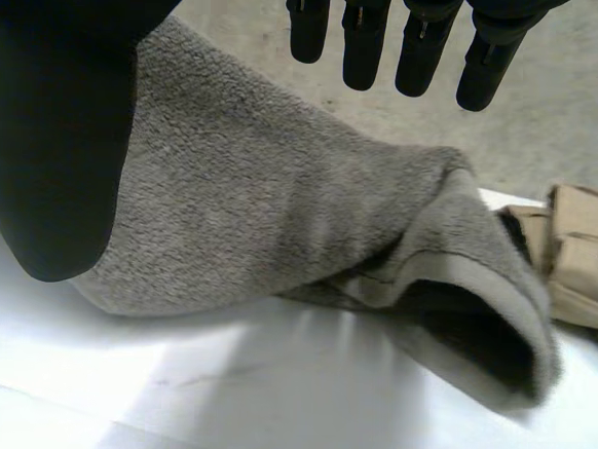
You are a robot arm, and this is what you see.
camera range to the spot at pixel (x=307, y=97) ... 0.623 m
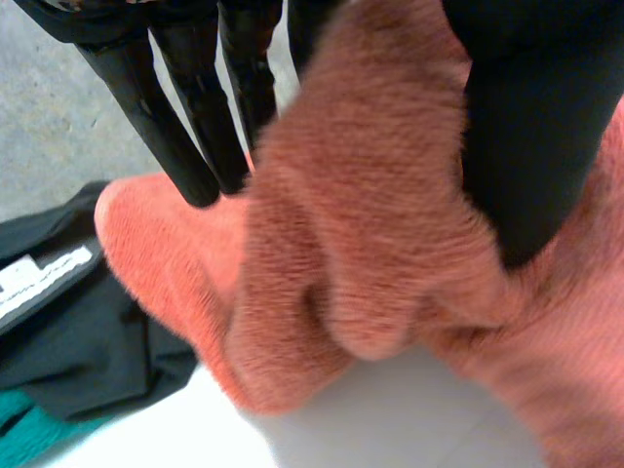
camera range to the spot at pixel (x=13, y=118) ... 0.471 m
